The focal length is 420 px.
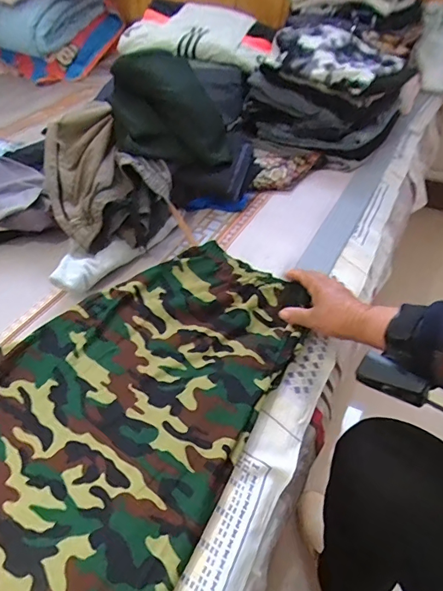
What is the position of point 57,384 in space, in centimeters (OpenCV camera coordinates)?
(-19.2, 10.4, 49.9)

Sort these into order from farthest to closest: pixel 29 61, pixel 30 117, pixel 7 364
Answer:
pixel 29 61 > pixel 30 117 > pixel 7 364

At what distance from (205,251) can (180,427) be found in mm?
274

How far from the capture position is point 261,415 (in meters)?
0.482

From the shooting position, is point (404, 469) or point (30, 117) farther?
point (30, 117)

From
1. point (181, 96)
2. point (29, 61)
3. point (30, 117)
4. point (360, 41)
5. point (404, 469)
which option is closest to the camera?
point (404, 469)

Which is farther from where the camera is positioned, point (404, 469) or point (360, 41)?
point (360, 41)

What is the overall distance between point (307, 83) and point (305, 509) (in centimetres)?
82.7

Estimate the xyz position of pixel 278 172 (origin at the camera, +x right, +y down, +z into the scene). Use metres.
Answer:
(0.109, -0.234, 0.808)

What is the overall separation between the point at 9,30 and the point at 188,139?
3.568 ft

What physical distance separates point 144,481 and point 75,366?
6.84 inches

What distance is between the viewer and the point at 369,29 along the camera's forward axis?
1057 millimetres

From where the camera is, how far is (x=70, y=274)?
59.2 centimetres

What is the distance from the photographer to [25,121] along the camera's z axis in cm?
112.7

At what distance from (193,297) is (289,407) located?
7.43 inches

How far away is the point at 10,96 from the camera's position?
1.300 meters

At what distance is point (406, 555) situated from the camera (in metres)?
0.446

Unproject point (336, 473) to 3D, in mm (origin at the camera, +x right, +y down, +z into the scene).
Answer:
(129, 200, 478)

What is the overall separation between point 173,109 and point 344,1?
68.9 centimetres

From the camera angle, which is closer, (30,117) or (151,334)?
(151,334)

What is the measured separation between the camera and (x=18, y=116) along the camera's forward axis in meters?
1.169

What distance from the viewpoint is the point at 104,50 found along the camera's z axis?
4.815ft

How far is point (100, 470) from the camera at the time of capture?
0.423 meters
